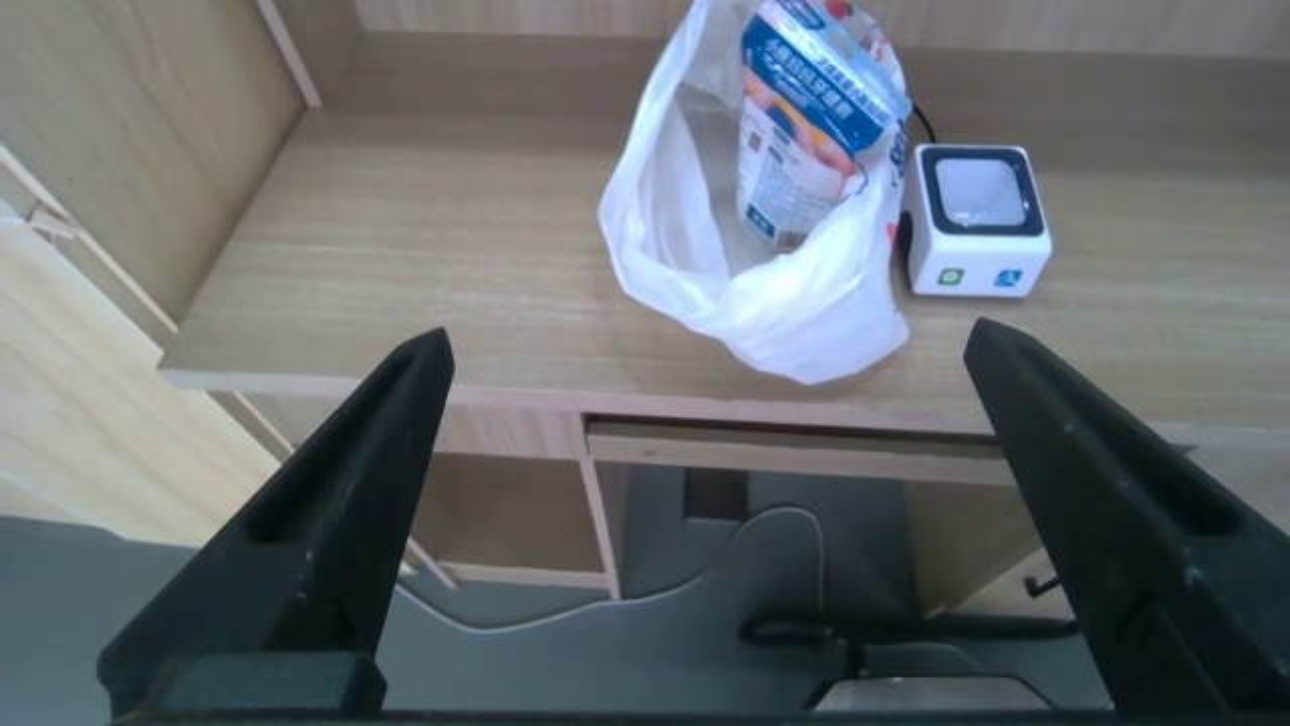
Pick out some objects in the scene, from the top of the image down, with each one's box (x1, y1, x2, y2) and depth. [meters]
white plastic bag: [599, 0, 909, 383], 0.434 m
blue snack package: [738, 0, 911, 252], 0.460 m

